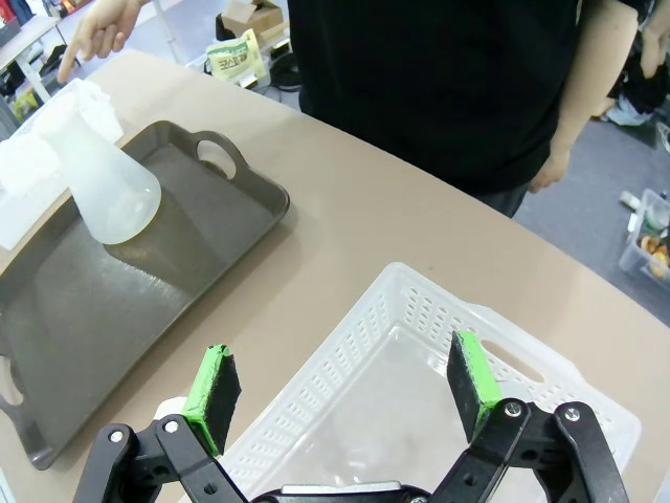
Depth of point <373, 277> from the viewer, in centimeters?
I'd say 35.6cm.
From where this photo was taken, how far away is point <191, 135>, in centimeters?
Around 43.9cm.
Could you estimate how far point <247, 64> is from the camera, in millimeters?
Around 1822mm.
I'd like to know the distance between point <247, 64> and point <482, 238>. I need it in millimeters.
Around 1896mm.
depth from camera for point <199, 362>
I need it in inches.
The camera is 13.0in from point <199, 362>.
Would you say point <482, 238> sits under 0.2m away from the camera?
No.
